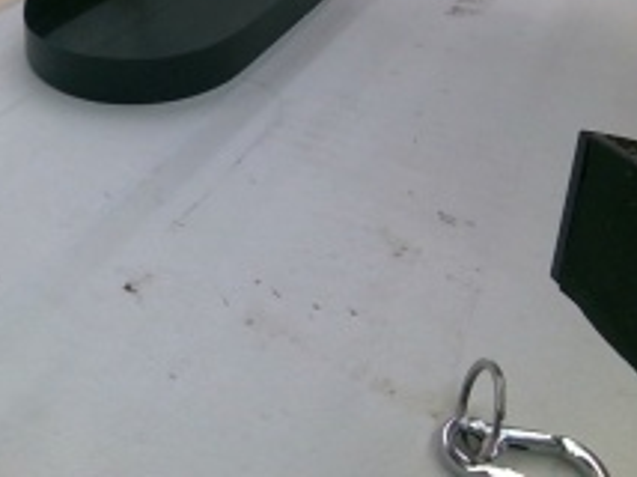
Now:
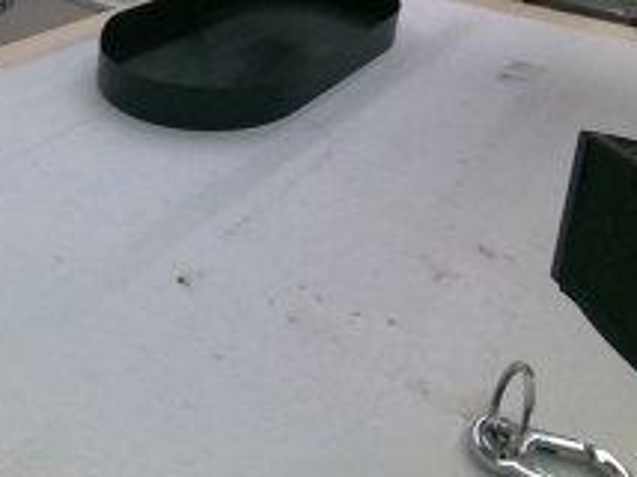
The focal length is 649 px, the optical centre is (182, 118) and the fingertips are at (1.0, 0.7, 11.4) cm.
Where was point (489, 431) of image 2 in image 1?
[460, 433]
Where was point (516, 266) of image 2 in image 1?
[478, 233]
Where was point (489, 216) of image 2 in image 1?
[448, 176]
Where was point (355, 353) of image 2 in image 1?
[317, 353]
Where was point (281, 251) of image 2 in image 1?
[233, 241]
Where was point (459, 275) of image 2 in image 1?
[420, 250]
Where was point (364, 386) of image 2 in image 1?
[328, 392]
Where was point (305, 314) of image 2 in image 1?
[262, 313]
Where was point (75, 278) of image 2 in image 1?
[14, 298]
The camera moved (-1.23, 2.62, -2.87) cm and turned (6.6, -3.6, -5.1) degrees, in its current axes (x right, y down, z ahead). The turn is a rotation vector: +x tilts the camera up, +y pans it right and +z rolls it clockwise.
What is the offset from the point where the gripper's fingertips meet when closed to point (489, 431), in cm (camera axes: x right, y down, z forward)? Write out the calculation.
Match in image 1: (460, 433)
Lens distortion: small
With the camera's turn undone = (460, 433) rotated by (-6.6, 3.6, 5.1) degrees = (495, 571)
Parallax in y = 571 - 431 = 140 px
Pixels from centre = 571 - 118 = 453 px
Depth = (focal length * move down - pixels from centre * move ahead) / parallax = (649 * 2.62 - 453 * (-2.87)) / 140 = (1700.38 - (-1300.11)) / 140 = 3000.49 / 140 = 21.4 cm
Right of the camera ~ 10.3 cm
Down from the camera ~ 10.4 cm
Offset = (right, down, depth) - fingertips = (10.3, 10.4, 21.4) - (1.0, 0.7, 11.4) = (9.3, 9.7, 10.0) cm
Between the fingers? no
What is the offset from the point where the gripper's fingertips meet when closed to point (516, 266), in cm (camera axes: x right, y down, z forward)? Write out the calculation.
Match in image 1: (478, 233)
Lens distortion: small
With the camera's turn undone = (478, 233) rotated by (-6.6, 3.6, 5.1) degrees = (523, 347)
Parallax in y = 347 - 266 = 81 px
Pixels from centre = 347 - 118 = 229 px
Depth = (focal length * move down - pixels from centre * move ahead) / parallax = (649 * 2.62 - 229 * (-2.87)) / 81 = (1700.38 - (-657.23)) / 81 = 2357.61 / 81 = 29.1 cm
Right of the camera = (x - centre x) * depth / focal length = (516 - 182) * 29.1 / 649 = 15.0 cm
Down from the camera = (y - centre y) * depth / focal length = (266 - 118) * 29.1 / 649 = 6.6 cm
Offset = (right, down, depth) - fingertips = (15.0, 6.6, 29.1) - (1.0, 0.7, 11.4) = (14.0, 5.9, 17.7) cm
Between the fingers? no
